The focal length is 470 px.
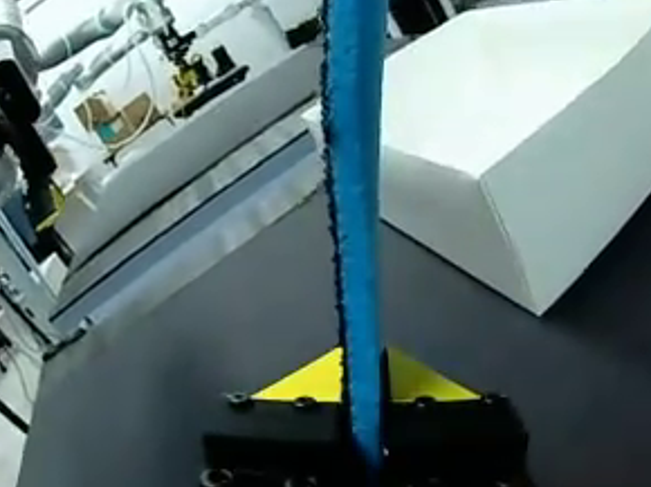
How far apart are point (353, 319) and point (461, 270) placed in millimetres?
375

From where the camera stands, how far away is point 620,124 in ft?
0.983

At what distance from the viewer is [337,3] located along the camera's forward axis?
0.060m

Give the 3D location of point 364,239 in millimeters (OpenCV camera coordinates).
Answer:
(6, -1, 73)

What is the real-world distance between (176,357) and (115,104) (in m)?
4.060

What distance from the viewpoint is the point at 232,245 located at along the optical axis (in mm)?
775

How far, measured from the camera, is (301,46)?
3.532 metres

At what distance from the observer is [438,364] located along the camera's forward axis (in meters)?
0.363

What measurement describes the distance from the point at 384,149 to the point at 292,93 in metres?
1.190

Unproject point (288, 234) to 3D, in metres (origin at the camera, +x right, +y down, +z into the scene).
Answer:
(-0.054, -0.013, 0.694)

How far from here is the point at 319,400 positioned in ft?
0.305

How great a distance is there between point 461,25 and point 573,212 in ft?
1.229

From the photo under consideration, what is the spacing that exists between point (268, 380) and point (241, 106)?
5.093 ft

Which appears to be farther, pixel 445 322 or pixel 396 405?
pixel 445 322

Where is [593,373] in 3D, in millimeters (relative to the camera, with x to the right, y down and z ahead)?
(178, 95, 276)

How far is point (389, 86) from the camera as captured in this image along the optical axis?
1.667 feet

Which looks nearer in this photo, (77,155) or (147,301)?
(147,301)

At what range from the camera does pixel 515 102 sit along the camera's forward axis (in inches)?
12.32

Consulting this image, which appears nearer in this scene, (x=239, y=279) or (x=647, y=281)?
(x=647, y=281)

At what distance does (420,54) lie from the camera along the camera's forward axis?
1.785ft

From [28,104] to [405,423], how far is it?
369 mm

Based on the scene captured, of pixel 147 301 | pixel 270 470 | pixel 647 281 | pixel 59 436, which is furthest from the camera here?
pixel 147 301

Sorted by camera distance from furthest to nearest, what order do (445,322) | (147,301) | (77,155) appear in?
(77,155)
(147,301)
(445,322)
